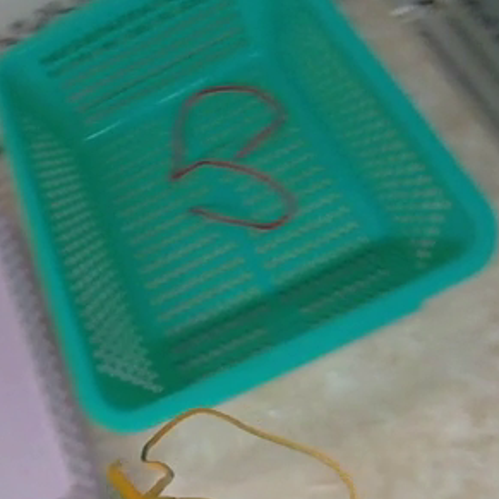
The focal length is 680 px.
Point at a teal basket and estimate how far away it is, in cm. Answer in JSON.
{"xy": [180, 309], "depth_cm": 52.1}
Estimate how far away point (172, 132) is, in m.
0.600
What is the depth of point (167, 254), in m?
0.546
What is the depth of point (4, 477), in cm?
50.4
